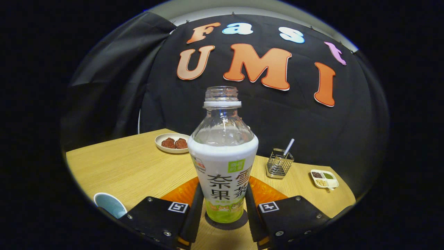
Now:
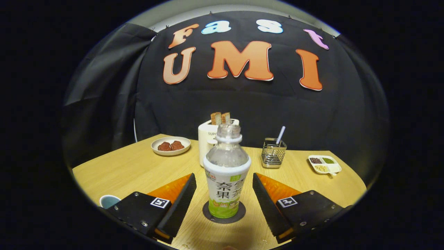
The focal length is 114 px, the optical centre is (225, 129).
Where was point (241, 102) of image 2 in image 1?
[254, 108]
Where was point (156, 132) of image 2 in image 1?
[161, 127]
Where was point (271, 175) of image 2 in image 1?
[274, 184]
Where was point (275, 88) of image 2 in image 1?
[289, 99]
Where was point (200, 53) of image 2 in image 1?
[219, 53]
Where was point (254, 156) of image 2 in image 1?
[259, 164]
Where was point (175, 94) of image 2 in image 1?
[187, 90]
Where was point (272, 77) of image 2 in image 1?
[288, 88]
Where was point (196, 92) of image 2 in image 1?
hidden
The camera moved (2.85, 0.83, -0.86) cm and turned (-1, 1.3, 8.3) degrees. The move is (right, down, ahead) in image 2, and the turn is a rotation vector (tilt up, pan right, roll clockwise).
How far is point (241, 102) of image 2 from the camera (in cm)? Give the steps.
Same point in image 1: (254, 108)
Lens distortion: too large to triangulate
Depth by eye ≈ 51.8 cm
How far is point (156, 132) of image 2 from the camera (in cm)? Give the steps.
Same point in image 1: (161, 127)
Lens distortion: too large to triangulate
Depth by eye ≈ 78.5 cm
